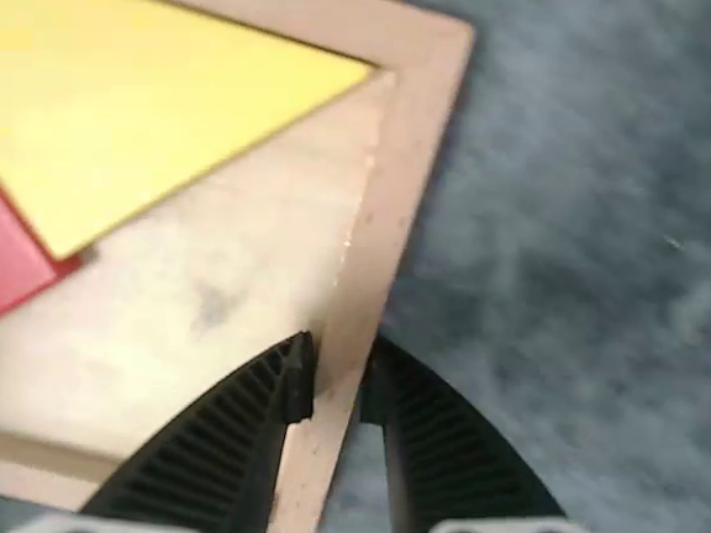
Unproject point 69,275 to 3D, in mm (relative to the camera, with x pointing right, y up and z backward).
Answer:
(-69, -2, -136)

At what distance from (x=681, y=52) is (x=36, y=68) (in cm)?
13.3

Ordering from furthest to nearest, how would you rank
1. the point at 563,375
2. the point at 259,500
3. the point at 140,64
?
1. the point at 563,375
2. the point at 140,64
3. the point at 259,500

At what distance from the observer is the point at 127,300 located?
14.0cm

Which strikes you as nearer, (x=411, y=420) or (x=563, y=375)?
(x=411, y=420)

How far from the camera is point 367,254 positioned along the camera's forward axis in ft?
0.413

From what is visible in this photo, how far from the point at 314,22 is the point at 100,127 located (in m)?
0.050

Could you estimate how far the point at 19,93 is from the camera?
0.386 feet

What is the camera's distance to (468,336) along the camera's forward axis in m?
0.135

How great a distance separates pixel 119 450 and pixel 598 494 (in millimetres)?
129

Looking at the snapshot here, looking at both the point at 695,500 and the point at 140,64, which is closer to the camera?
the point at 140,64

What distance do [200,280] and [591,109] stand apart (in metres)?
0.098

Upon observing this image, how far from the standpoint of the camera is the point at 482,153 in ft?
0.400

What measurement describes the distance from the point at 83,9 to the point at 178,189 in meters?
0.040

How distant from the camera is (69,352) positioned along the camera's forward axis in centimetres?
14.6

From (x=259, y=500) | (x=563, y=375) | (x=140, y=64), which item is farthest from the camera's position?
(x=563, y=375)

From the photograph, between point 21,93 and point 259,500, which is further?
point 21,93

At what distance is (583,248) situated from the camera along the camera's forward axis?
12.7 cm

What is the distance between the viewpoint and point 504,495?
85 millimetres

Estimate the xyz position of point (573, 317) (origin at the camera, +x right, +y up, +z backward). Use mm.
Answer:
(52, -12, -132)

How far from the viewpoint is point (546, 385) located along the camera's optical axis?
13.8 centimetres

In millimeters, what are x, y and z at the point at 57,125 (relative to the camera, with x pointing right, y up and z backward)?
(-63, 30, -120)

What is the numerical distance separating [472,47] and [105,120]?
0.079 metres
